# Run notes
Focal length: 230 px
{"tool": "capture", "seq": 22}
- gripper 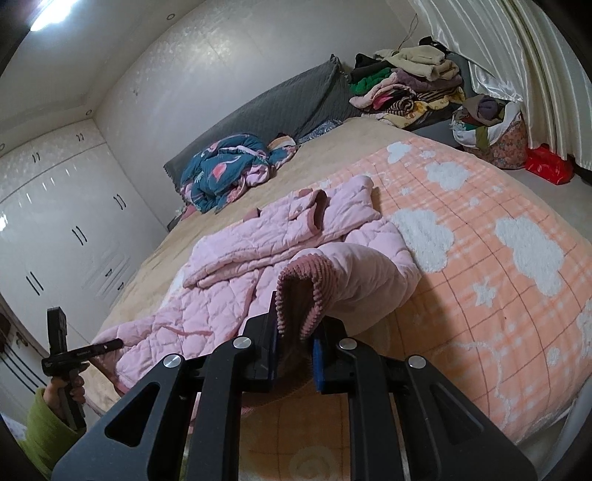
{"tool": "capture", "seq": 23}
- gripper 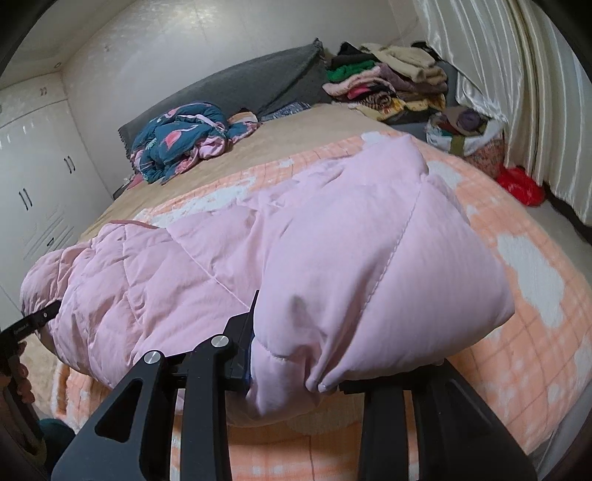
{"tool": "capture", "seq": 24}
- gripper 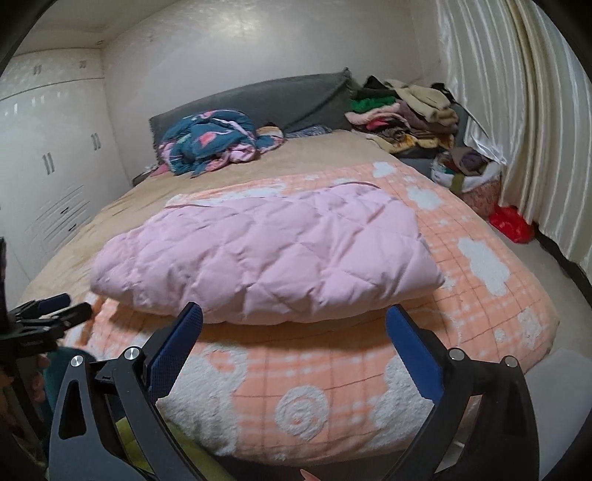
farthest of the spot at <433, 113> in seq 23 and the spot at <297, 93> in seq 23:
The spot at <297, 93> in seq 23
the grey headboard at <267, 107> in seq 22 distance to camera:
1882 mm
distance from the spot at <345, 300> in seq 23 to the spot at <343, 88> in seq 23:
1685 mm
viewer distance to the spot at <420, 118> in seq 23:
1264 mm
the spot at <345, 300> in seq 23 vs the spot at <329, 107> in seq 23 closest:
The spot at <345, 300> in seq 23
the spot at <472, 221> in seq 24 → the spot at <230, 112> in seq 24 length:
1717 mm
